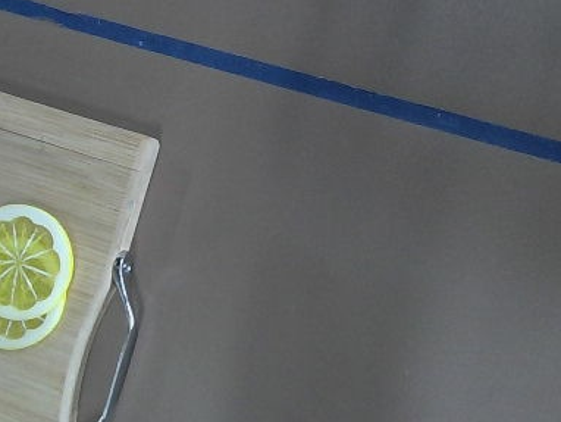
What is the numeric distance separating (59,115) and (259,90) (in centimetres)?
10.6

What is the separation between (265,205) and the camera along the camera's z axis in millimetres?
351

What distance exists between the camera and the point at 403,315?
1.113ft

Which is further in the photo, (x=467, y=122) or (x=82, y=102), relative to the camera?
(x=82, y=102)

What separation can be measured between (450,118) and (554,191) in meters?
0.061

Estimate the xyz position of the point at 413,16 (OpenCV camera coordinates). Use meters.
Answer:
(0.067, -0.097, 0.337)

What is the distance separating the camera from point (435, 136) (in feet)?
1.100

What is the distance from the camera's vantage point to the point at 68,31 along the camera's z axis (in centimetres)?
37.0

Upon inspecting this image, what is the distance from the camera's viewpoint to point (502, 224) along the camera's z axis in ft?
1.083

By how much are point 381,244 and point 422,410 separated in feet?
0.275

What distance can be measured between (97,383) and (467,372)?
0.628 feet

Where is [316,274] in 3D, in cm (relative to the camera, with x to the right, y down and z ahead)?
(1.8, 3.2, 34.7)

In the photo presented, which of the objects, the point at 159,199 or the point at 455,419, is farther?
the point at 159,199

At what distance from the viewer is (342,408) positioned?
1.133 feet

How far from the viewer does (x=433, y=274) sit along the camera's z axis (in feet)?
1.104

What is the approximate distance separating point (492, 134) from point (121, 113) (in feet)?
0.634

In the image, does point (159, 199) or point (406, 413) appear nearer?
point (406, 413)

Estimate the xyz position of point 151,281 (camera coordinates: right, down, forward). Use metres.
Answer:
(-0.068, 0.037, 0.362)

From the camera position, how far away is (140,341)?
14.32 inches

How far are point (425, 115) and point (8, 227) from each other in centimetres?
22.1

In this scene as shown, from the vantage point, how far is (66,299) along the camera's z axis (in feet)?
1.157
